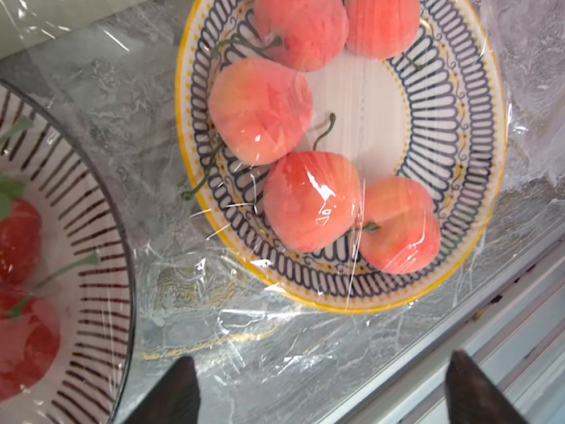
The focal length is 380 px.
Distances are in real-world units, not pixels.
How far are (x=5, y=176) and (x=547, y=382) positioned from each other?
0.370m

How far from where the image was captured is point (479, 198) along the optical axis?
0.235m

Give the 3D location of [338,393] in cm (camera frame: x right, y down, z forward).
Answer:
(3.6, 10.0, 24.5)

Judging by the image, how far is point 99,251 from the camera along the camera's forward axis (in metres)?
0.171

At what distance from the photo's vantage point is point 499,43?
0.921ft

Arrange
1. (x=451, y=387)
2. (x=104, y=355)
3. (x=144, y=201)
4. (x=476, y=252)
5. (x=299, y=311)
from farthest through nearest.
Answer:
(x=476, y=252), (x=299, y=311), (x=144, y=201), (x=104, y=355), (x=451, y=387)

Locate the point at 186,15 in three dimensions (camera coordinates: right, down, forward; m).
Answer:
(-0.052, -0.102, 0.206)

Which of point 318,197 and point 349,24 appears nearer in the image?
point 318,197

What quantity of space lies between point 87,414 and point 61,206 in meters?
0.078

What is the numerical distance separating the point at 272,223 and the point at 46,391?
111mm

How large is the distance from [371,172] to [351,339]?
0.097 meters

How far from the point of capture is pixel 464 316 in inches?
10.86

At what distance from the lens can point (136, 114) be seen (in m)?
0.201

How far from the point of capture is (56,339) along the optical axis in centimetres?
16.9

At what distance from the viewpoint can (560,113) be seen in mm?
305

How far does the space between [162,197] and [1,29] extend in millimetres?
94

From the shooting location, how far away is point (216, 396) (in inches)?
8.69

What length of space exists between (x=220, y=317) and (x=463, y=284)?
172 millimetres

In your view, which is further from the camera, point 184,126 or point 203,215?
point 203,215

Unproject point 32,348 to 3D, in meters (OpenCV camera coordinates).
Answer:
(-0.089, 0.045, 0.159)

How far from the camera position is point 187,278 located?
0.213 m

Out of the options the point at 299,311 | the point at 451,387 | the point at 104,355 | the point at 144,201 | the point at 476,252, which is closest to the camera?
the point at 451,387

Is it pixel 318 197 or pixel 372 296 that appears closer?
pixel 318 197
